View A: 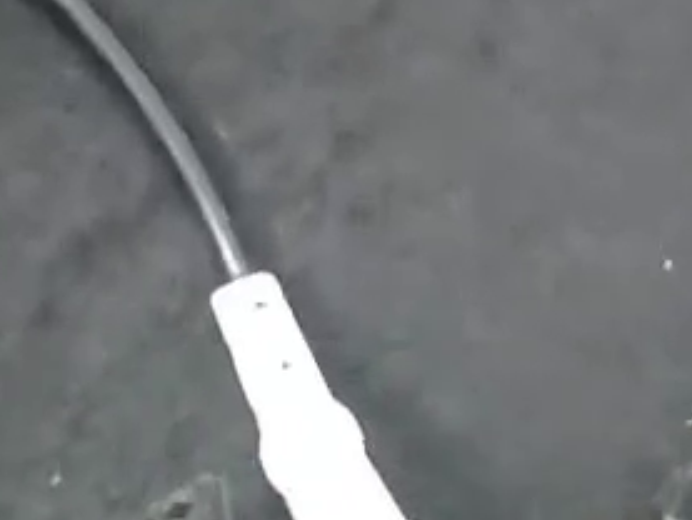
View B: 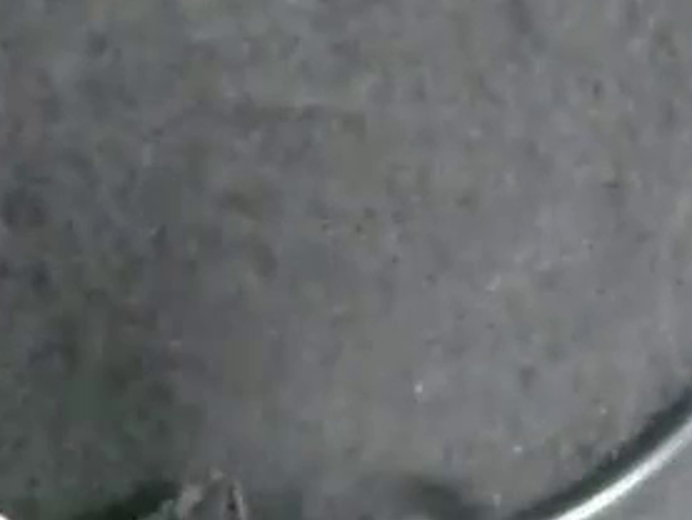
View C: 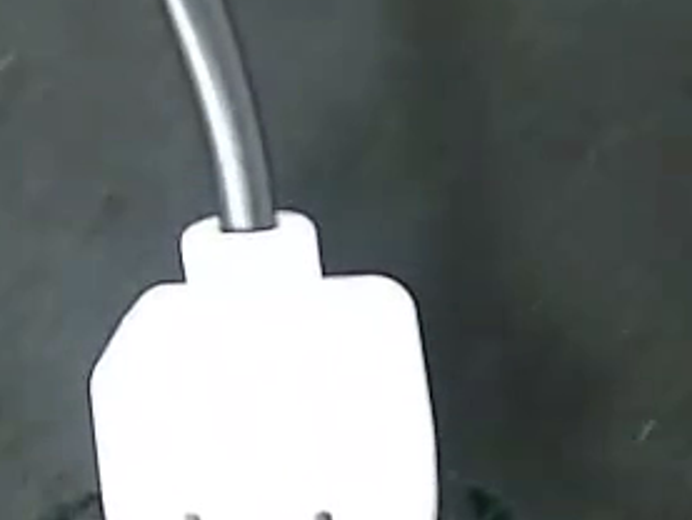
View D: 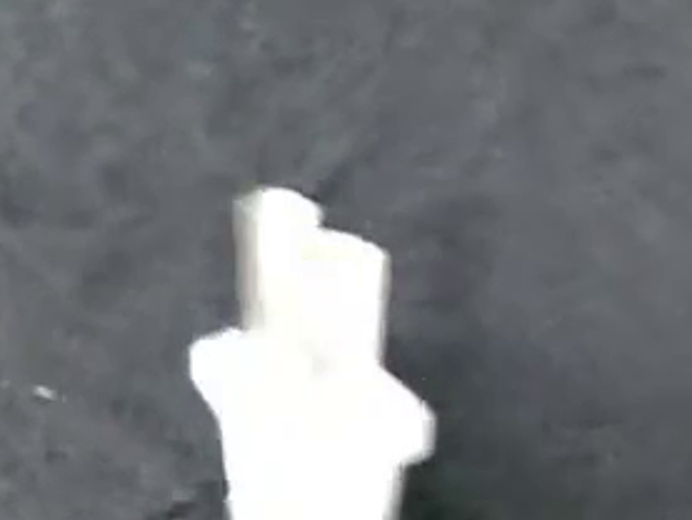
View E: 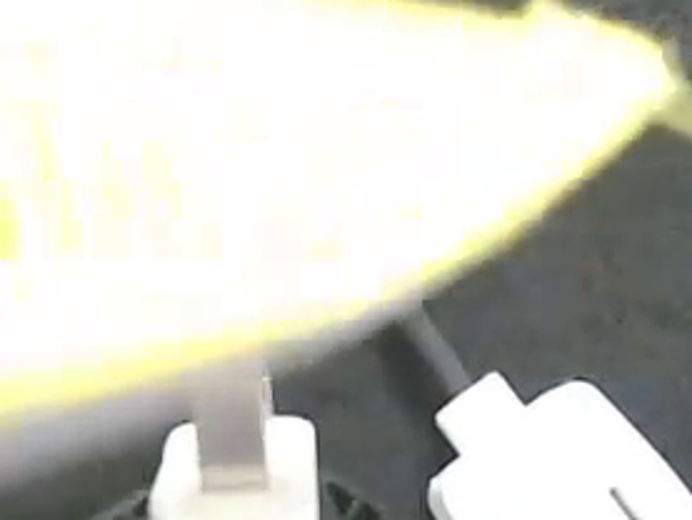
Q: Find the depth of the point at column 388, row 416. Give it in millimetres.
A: 173 millimetres
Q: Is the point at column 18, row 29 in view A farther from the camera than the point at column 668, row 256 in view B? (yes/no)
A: no
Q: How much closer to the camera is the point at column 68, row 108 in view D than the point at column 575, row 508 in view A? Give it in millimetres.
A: 34 millimetres
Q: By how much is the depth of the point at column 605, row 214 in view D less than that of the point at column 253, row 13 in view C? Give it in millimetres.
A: 21 millimetres
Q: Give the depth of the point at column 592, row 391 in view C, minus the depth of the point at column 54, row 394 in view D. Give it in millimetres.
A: 24 millimetres
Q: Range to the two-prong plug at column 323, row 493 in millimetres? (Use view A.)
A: 126 millimetres
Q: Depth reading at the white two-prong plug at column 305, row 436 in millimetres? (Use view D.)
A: 108 millimetres
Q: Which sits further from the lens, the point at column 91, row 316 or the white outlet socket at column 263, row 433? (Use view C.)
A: the point at column 91, row 316
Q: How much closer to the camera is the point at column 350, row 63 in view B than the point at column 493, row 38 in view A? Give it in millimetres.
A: 22 millimetres
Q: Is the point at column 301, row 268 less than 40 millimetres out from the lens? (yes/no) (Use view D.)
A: no
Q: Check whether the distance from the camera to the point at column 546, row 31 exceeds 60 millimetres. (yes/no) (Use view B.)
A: yes
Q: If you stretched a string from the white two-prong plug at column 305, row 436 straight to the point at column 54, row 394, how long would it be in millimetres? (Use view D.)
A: 26 millimetres
